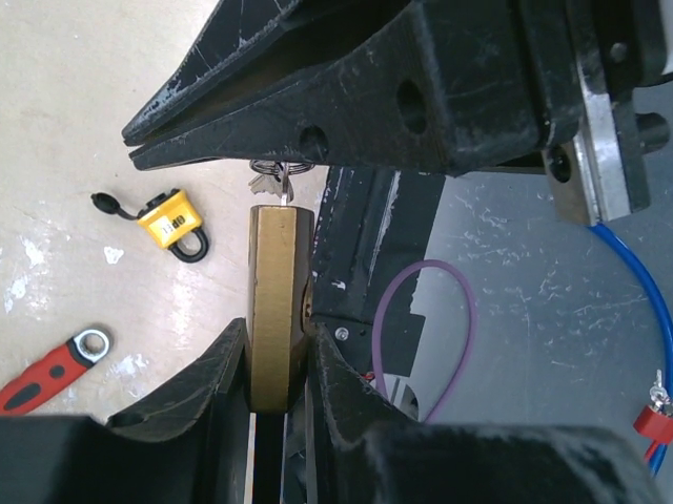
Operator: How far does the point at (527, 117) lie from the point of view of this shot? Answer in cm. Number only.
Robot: 6.8
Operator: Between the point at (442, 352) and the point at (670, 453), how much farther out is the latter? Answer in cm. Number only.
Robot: 7.4
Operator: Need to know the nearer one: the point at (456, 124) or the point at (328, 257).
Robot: point at (456, 124)
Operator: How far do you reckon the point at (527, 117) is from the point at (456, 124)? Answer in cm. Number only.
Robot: 1.1
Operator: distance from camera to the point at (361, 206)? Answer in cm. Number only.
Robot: 43.4
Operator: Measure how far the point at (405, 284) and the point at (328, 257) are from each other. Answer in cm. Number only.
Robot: 8.1
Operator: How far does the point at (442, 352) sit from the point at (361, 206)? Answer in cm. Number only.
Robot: 17.4
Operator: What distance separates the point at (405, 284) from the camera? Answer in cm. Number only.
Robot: 45.2
